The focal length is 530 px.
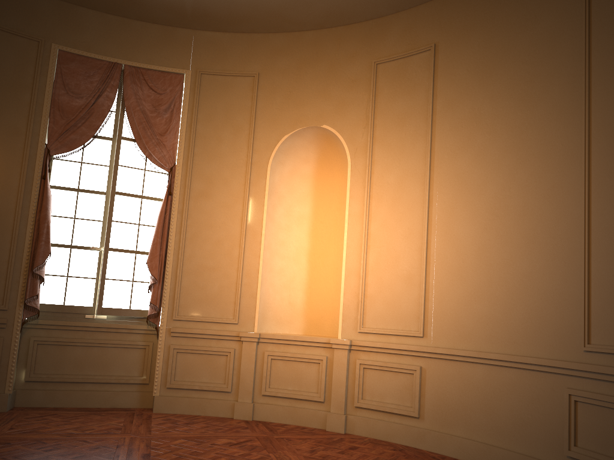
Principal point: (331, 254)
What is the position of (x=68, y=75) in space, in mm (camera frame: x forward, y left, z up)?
(5615, 2776, 1890)

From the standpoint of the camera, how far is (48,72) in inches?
218

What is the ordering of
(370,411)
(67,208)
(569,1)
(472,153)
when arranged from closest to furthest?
(569,1), (472,153), (370,411), (67,208)

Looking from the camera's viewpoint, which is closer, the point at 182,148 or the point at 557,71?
the point at 557,71

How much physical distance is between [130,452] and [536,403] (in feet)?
9.90

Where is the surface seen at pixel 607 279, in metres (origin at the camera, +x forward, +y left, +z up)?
(3.45, -1.79, -0.16)

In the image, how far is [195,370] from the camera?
5.62m

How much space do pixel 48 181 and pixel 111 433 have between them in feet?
8.72

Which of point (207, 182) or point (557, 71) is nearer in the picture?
point (557, 71)

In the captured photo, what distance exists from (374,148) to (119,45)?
10.1 feet

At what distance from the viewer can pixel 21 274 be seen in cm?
528

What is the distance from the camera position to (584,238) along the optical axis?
143 inches

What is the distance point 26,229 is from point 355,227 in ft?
10.9

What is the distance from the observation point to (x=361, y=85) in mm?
5595

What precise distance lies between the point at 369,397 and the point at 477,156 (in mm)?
2442

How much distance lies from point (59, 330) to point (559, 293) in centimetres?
486

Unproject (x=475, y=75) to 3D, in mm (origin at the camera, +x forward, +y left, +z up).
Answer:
(4773, -1289, 1607)

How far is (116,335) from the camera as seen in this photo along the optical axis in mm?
5753

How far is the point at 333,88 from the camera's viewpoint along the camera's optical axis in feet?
18.8

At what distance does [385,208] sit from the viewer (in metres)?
5.25

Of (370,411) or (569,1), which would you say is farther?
(370,411)

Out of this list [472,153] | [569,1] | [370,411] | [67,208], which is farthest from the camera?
[67,208]

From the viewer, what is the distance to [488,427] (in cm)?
422
